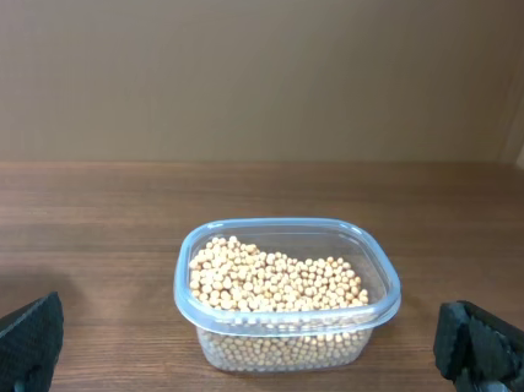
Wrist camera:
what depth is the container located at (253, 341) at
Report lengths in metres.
0.263 meters.
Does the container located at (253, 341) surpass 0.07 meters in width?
Yes.
